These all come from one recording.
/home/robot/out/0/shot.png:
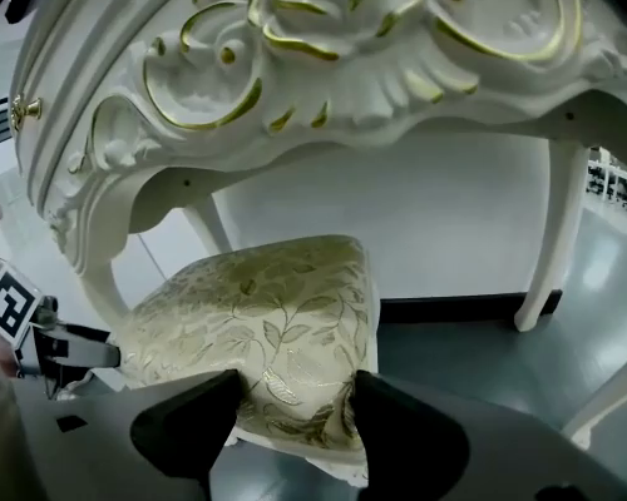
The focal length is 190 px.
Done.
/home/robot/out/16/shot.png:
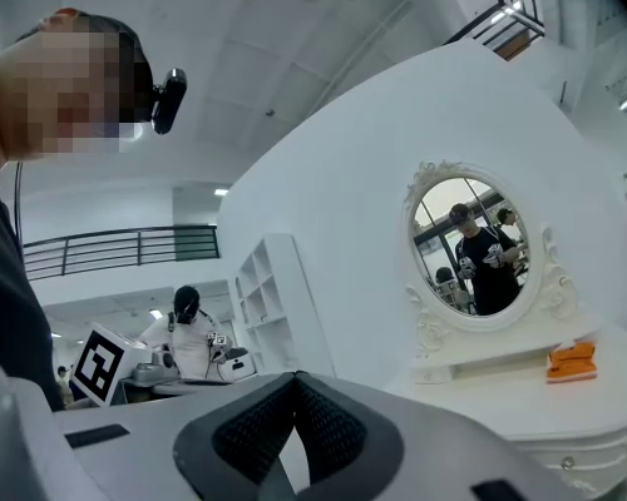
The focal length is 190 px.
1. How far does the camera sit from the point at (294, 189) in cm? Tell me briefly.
Roughly 155.4cm from the viewpoint.
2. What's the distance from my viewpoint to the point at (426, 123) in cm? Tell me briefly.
Around 74.1cm.
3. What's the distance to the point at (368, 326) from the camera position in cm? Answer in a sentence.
The point at (368, 326) sits about 100.3cm away.
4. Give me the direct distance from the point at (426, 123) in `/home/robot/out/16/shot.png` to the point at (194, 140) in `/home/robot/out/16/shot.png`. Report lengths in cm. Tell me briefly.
Approximately 514.3cm.
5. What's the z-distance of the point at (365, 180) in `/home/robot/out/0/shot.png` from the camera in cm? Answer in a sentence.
It's 43.0cm away.
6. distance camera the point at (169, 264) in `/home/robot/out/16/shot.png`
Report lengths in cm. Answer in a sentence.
It's roughly 284.0cm from the lens.
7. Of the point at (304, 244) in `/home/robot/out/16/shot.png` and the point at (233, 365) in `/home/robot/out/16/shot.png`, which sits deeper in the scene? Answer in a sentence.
That would be the point at (233, 365) in `/home/robot/out/16/shot.png`.
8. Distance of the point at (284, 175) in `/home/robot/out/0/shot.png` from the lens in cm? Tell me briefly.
Around 47.1cm.
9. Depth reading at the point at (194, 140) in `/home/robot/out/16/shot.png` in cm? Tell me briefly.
Maybe 393.5cm.
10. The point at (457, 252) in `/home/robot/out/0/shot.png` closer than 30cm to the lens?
No.
